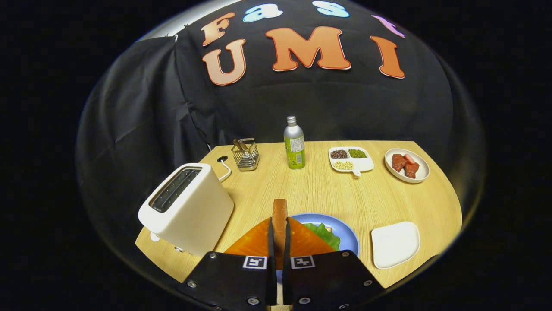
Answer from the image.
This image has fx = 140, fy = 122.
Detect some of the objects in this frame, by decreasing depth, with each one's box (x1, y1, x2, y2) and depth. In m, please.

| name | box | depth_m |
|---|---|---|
| metal wire basket | [231, 138, 259, 171] | 0.527 |
| white divided plate | [328, 146, 374, 176] | 0.448 |
| green bottle | [284, 116, 305, 169] | 0.427 |
| blue plate | [276, 213, 359, 283] | 0.224 |
| white toaster | [138, 163, 234, 256] | 0.206 |

